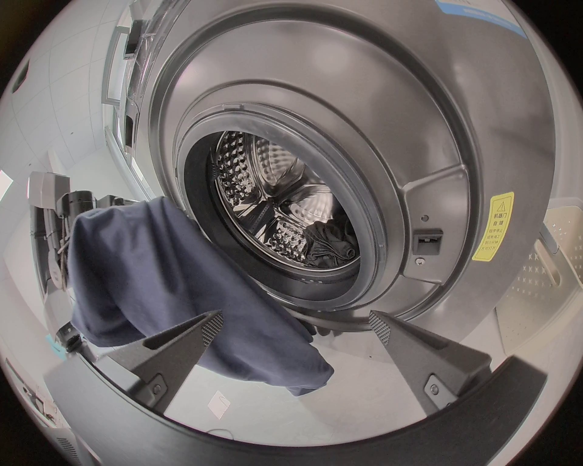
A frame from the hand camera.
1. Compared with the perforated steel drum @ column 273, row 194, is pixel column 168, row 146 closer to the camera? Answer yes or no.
Yes
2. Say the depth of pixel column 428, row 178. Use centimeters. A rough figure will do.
About 7 centimeters
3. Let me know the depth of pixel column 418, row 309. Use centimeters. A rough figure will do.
About 14 centimeters
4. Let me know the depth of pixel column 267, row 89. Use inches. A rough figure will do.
About 3 inches
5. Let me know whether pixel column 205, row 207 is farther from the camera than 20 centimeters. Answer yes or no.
Yes
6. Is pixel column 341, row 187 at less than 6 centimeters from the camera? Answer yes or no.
No
